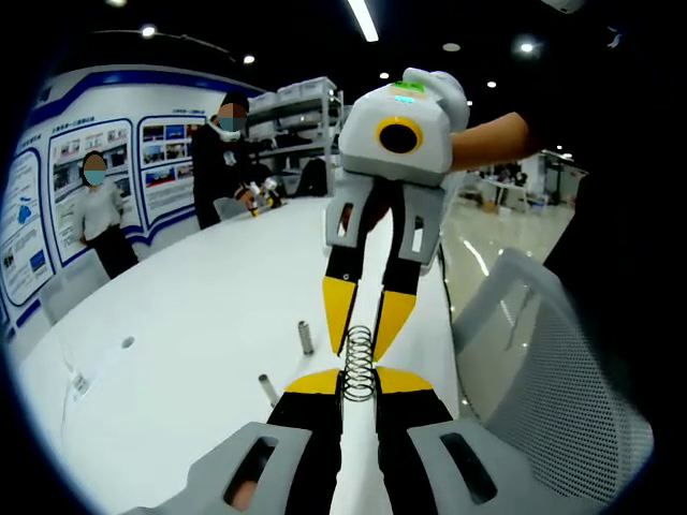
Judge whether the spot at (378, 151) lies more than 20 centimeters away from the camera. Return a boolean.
False
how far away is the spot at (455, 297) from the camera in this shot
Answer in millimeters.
1660 millimeters.
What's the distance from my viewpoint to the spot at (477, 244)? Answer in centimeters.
265.5 centimeters.
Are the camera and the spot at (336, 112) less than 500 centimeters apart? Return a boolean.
True
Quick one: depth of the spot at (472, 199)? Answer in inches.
167.7 inches.
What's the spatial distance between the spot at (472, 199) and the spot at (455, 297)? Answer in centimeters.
356.6 centimeters.
